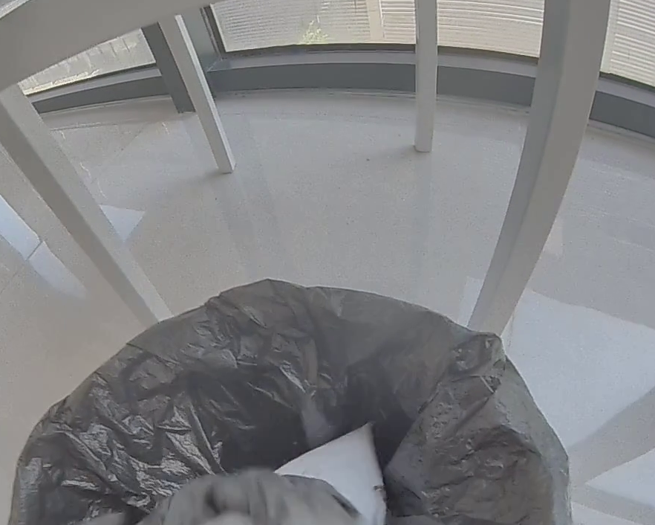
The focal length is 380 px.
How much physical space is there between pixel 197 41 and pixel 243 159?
14.19 inches

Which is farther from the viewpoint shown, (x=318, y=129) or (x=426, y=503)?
(x=318, y=129)

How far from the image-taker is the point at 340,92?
800 mm

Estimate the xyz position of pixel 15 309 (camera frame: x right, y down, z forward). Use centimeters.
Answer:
(-52.6, 6.9, 50.6)

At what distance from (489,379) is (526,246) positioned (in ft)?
0.541

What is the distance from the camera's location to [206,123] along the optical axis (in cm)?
59.2

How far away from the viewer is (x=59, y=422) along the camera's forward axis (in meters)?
0.140

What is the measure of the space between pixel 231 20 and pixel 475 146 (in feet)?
1.973

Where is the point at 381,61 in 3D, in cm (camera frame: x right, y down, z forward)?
(12.2, -38.7, 74.7)

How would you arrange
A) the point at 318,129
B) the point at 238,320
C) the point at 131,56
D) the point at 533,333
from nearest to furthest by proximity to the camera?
the point at 238,320
the point at 533,333
the point at 318,129
the point at 131,56

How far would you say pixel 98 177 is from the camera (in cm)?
73.7

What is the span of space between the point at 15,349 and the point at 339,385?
0.561 metres

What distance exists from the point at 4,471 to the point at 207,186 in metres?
0.553

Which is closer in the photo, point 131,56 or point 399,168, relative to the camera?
point 399,168

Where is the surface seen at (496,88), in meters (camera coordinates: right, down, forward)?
(0.324, -0.314, 0.705)

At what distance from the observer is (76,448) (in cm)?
14.0

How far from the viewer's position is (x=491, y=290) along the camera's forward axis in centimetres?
32.5

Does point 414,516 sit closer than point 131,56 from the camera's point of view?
Yes

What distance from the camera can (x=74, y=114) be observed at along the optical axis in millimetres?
1017

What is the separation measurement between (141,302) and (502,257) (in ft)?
1.028

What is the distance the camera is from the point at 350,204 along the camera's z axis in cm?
57.5

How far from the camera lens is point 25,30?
0.146m

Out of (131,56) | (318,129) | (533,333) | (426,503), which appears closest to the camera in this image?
(426,503)
